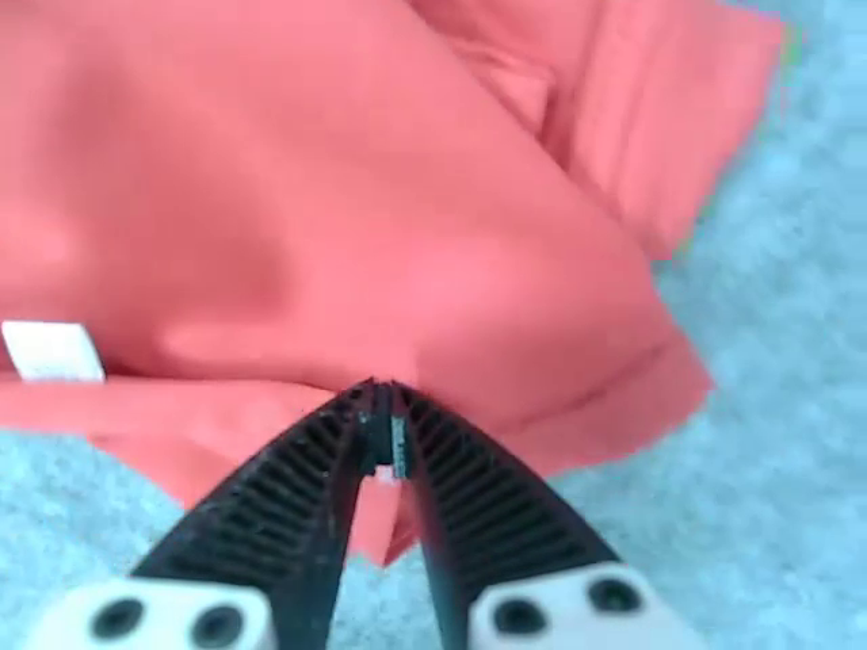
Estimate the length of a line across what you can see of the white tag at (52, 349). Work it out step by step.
Physical span ≈ 1.5 cm
Edge pixels: (52, 322), (52, 381)
Apparent span = 381 - 322 = 59 px
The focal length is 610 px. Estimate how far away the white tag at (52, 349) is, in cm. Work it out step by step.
Distance from the camera = focal length × physical span / apparent span = 610 × 1.5 / 59 = 15.5 cm
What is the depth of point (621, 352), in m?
0.144
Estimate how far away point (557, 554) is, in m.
0.086
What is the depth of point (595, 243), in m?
0.130
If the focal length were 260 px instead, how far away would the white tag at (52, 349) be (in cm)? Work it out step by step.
Distance from the camera = focal length × physical span / apparent span = 260 × 1.5 / 59 = 6.6 cm
